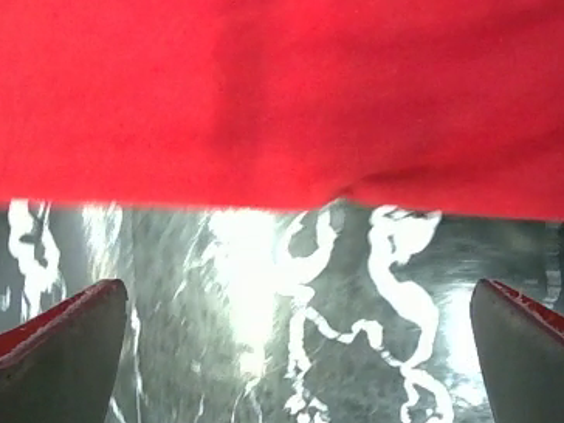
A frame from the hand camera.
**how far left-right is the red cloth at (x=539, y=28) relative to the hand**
right: 7.9 cm

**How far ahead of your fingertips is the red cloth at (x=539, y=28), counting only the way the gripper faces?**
approx. 9.2 cm

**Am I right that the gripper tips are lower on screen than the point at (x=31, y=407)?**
no

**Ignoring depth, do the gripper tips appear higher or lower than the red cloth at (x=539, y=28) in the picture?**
lower

